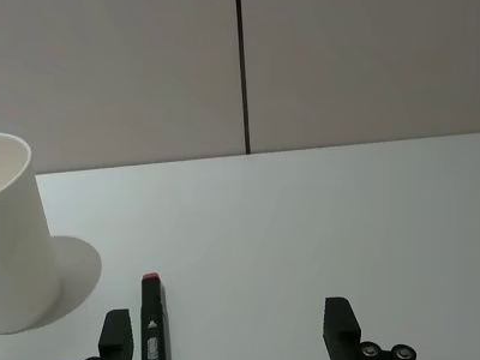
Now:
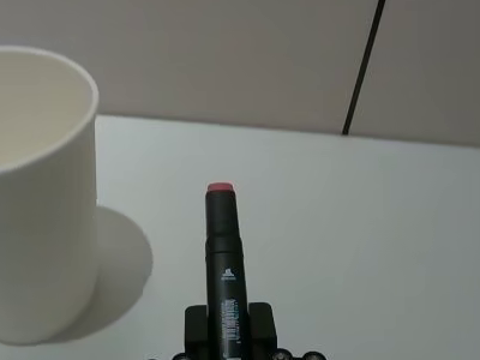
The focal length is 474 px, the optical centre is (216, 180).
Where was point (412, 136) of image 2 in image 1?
[299, 146]
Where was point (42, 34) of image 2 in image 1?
[5, 118]
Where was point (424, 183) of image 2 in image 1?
[305, 179]
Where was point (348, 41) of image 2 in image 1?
[227, 85]
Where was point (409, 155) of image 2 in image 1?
[297, 161]
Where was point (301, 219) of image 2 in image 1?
[210, 220]
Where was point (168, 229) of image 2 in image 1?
[112, 244]
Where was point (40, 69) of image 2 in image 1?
out of view
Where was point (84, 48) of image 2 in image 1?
[38, 124]
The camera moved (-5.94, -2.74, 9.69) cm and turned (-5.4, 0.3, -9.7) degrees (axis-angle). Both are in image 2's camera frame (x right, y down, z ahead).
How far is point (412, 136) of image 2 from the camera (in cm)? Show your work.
In image 1: (299, 146)
Lens distortion: small
Corrected for the turn = (299, 146) rotated by (5.4, -0.3, 9.7) degrees = (306, 115)
Shift in x = 306 - 412 = -106 px
Pixels from centre = 306 - 216 = 90 px
Depth = (focal length * move right - pixels from centre * move ahead) / shift = (474 * (-5.94) - 90 * 9.69) / (-106) = (-2815.56 - 872.1) / (-106) = -3687.66 / (-106) = 34.8 cm
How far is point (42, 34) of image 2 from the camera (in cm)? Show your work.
In image 1: (5, 118)
Lens distortion: small
Corrected for the turn = (5, 118) rotated by (5.4, -0.3, 9.7) degrees = (15, 36)
Shift in x = 15 - 42 = -27 px
Pixels from centre = 15 - 216 = -201 px
Depth = (focal length * move right - pixels from centre * move ahead) / shift = (474 * (-5.94) - (-201) * 9.69) / (-27) = (-2815.56 - (-1947.69)) / (-27) = -867.87 / (-27) = 32.1 cm
